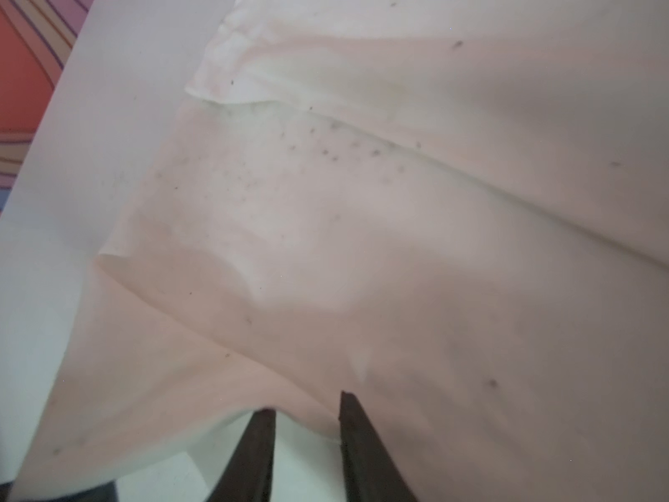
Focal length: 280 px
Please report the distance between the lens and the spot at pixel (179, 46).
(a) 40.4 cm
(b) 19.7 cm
b
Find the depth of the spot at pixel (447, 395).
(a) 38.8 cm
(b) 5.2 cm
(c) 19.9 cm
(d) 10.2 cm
d
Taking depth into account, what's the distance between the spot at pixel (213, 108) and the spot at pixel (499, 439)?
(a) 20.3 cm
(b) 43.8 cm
a
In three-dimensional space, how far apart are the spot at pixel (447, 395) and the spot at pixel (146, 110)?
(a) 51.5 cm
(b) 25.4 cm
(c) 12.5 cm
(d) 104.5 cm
b
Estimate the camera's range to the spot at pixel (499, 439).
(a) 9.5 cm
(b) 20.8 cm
a
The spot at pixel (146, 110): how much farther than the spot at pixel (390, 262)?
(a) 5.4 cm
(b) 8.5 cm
b
